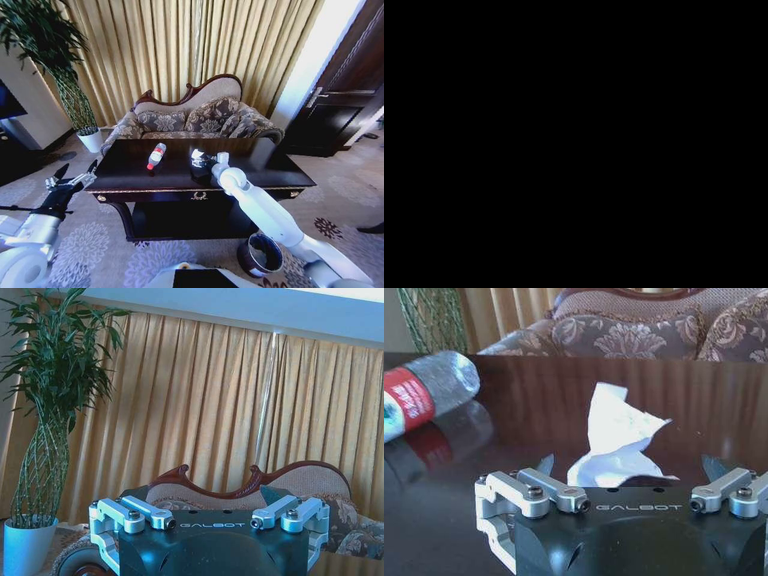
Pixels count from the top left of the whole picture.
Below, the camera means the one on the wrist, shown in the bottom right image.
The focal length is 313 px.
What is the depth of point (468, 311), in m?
2.512
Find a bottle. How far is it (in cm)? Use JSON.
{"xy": [413, 398], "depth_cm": 30.0}
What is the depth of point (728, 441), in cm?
26.0
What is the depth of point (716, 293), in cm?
144.0
